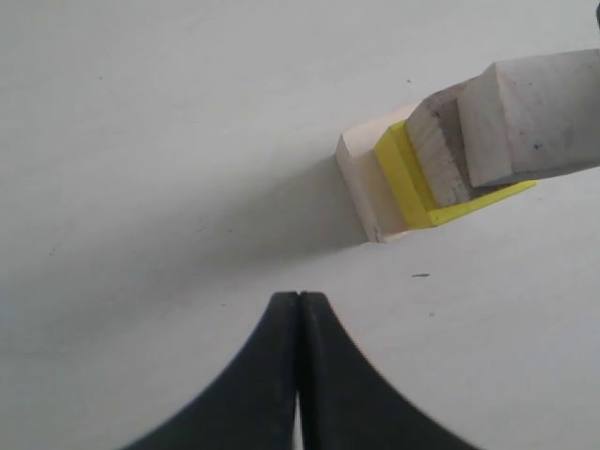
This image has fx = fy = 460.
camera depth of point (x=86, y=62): 40 cm
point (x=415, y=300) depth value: 38 cm
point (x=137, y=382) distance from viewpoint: 38 cm
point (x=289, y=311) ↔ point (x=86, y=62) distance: 38 cm
